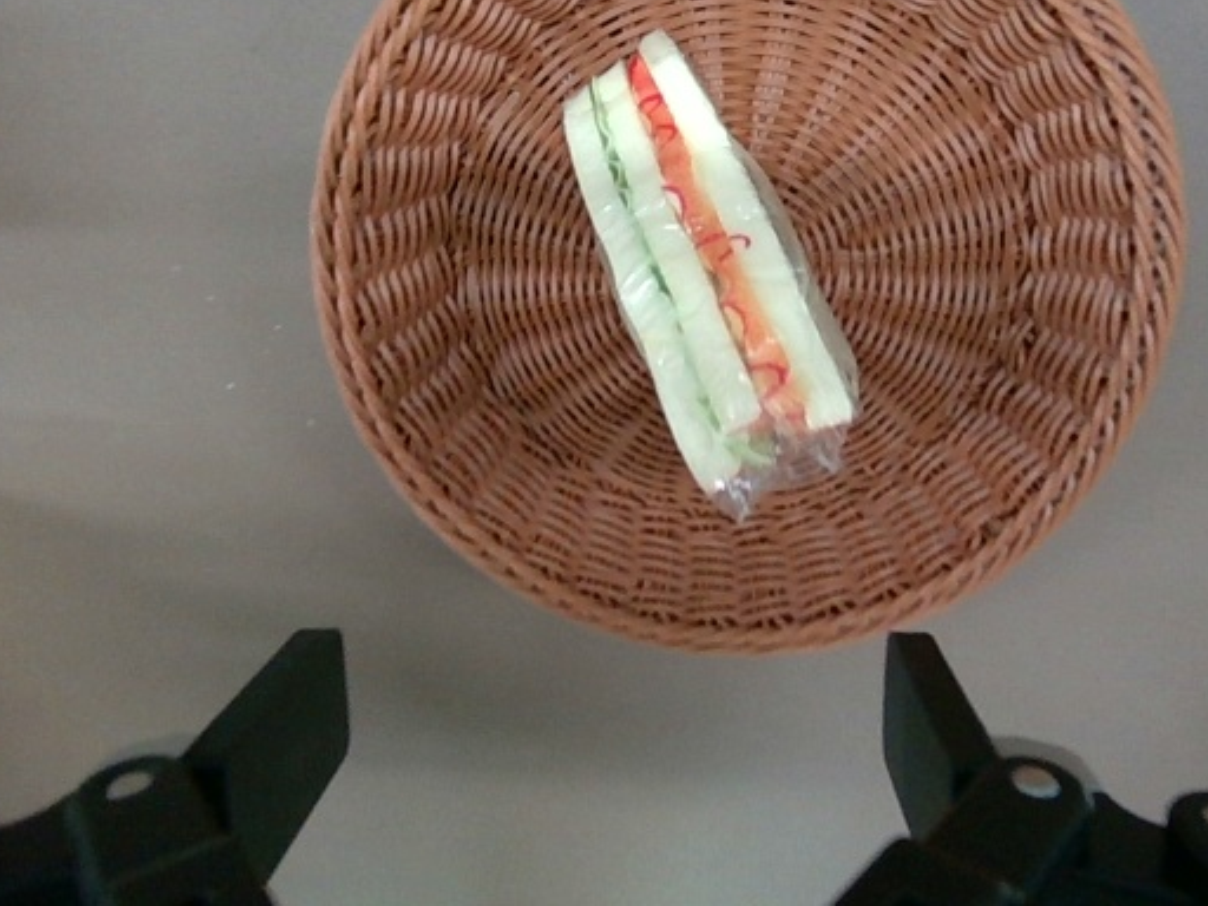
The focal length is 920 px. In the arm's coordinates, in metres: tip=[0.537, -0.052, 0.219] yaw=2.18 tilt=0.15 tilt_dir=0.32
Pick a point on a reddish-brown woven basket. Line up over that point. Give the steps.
Reddish-brown woven basket: pixel (923, 62)
Where the gripper would land: (658, 437)
Offset right in the image ≈ 0.088 m
Offset up in the image ≈ 0.097 m
Image right, in the arm's axes = (cos(yaw), sin(yaw)) = (cos(2.18), sin(2.18)) = (-0.572, 0.820)
Image up, in the arm's axes = (-sin(yaw), cos(yaw)) = (-0.820, -0.572)
Move = offset right × image right + offset up × image up = 0.088 × (-0.572, 0.820) + 0.097 × (-0.820, -0.572) = (-0.130, 0.017) m
Goal = tip + move = (0.537, -0.052) + (-0.130, 0.017) = (0.407, -0.035) m
Length of the move = √((-0.130)² + 0.017²) = 0.131 m
Lined up already (within 0.02 m)? 0.131 ≥ 0.02, so no
